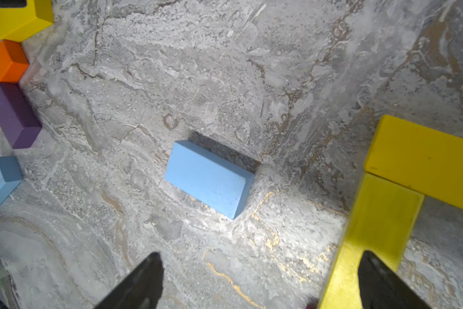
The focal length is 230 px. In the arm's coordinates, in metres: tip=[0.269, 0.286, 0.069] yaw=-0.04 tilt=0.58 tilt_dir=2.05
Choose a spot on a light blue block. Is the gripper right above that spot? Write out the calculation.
Light blue block: pixel (216, 181)
Spot straight below the gripper: (293, 218)
Error right in the picture ≈ -0.048 m
Error up in the picture ≈ 0.022 m
Picture right, in the arm's axes = (cos(yaw), sin(yaw)) = (cos(-0.04), sin(-0.04)) = (0.999, -0.040)
Picture up, in the arm's axes = (-sin(yaw), cos(yaw)) = (0.040, 0.999)
Move = error right × picture right + error up × picture up = -0.048 × (0.999, -0.040) + 0.022 × (0.040, 0.999) = (-0.047, 0.024) m
Goal = tip + move = (0.269, 0.286) + (-0.047, 0.024) = (0.222, 0.310) m
Length of the move = √((-0.047)² + 0.024²) = 0.053 m
Lined up (within 0.02 m)? 0.053 ≥ 0.02, so no
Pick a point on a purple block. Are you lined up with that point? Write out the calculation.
Purple block: pixel (7, 103)
Spot straight below the gripper: (293, 218)
Error right in the picture ≈ -0.280 m
Error up in the picture ≈ 0.080 m
Picture right, in the arm's axes = (cos(yaw), sin(yaw)) = (cos(-0.04), sin(-0.04)) = (0.999, -0.040)
Picture up, in the arm's axes = (-sin(yaw), cos(yaw)) = (0.040, 0.999)
Move = error right × picture right + error up × picture up = -0.280 × (0.999, -0.040) + 0.080 × (0.040, 0.999) = (-0.277, 0.091) m
Goal = tip + move = (0.269, 0.286) + (-0.277, 0.091) = (-0.008, 0.377) m
Length of the move = √((-0.277)² + 0.091²) = 0.292 m
Lined up (within 0.02 m)? 0.292 ≥ 0.02, so no
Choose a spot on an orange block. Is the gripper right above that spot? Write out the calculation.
Orange block: pixel (7, 64)
Spot straight below the gripper: (293, 218)
Error right in the picture ≈ -0.281 m
Error up in the picture ≈ 0.116 m
Picture right, in the arm's axes = (cos(yaw), sin(yaw)) = (cos(-0.04), sin(-0.04)) = (0.999, -0.040)
Picture up, in the arm's axes = (-sin(yaw), cos(yaw)) = (0.040, 0.999)
Move = error right × picture right + error up × picture up = -0.281 × (0.999, -0.040) + 0.116 × (0.040, 0.999) = (-0.276, 0.127) m
Goal = tip + move = (0.269, 0.286) + (-0.276, 0.127) = (-0.007, 0.413) m
Length of the move = √((-0.276)² + 0.127²) = 0.304 m
Lined up (within 0.02 m)? 0.304 ≥ 0.02, so no
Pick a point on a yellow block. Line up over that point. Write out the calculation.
Yellow block: pixel (24, 22)
Spot straight below the gripper: (293, 218)
Error right in the picture ≈ -0.253 m
Error up in the picture ≈ 0.150 m
Picture right, in the arm's axes = (cos(yaw), sin(yaw)) = (cos(-0.04), sin(-0.04)) = (0.999, -0.040)
Picture up, in the arm's axes = (-sin(yaw), cos(yaw)) = (0.040, 0.999)
Move = error right × picture right + error up × picture up = -0.253 × (0.999, -0.040) + 0.150 × (0.040, 0.999) = (-0.247, 0.160) m
Goal = tip + move = (0.269, 0.286) + (-0.247, 0.160) = (0.022, 0.446) m
Length of the move = √((-0.247)² + 0.160²) = 0.294 m
Lined up already (within 0.02 m)? 0.294 ≥ 0.02, so no
